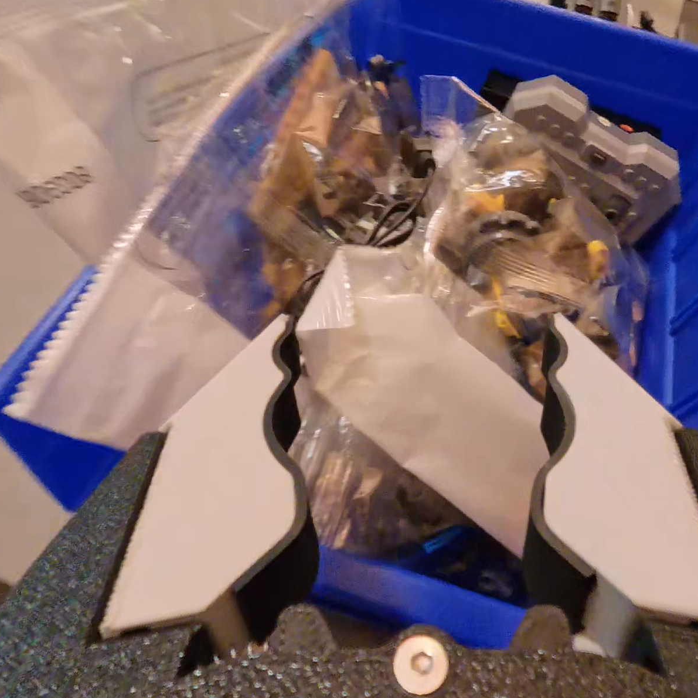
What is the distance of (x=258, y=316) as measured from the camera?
0.650ft

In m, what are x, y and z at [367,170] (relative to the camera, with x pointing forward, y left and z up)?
(0.226, -0.011, 0.083)

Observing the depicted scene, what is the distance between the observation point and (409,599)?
0.148 m

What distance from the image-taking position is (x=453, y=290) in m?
0.175

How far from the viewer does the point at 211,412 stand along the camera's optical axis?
9.9cm

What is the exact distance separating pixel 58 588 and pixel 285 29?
7.84 inches

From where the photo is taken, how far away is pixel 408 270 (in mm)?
171

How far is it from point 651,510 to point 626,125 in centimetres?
27.1

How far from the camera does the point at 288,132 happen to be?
0.206 m

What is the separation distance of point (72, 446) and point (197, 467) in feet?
0.313

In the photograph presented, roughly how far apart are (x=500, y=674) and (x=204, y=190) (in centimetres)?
16.7

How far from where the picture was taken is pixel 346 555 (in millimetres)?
156

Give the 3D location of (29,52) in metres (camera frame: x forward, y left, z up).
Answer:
(0.138, 0.078, 0.074)

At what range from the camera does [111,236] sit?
148mm

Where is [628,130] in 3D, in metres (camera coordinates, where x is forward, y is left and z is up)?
(0.246, -0.158, 0.122)

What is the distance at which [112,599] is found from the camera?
0.067 metres
